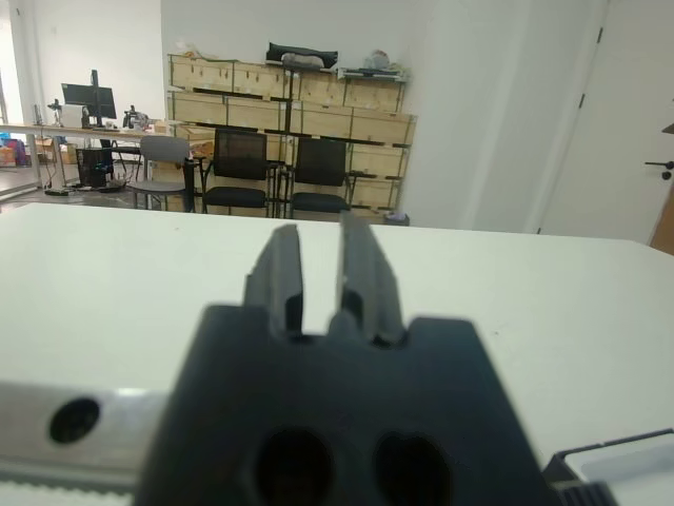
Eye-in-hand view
What is the Euclidean distance between the spot at (532, 185) and the spot at (582, 194), in centimeters? No need to be exact. Format: JSON -> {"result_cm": 33}
What is the Euclidean distance between the spot at (24, 70) and the spot at (433, 83), in centimeters? No need to be exact. Format: JSON -> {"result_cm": 471}
What is the Euclidean distance between the spot at (320, 80) and the spot at (249, 203), in centimeters? No need to be exact. Format: JSON -> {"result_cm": 130}
Depth reading at the spot at (320, 80), in centimeters? No need to be exact. Format: JSON -> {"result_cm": 271}
Please tell me whether the spot at (24, 70) or the spot at (582, 194) is farther from the camera. Format: JSON -> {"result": "spot at (24, 70)"}
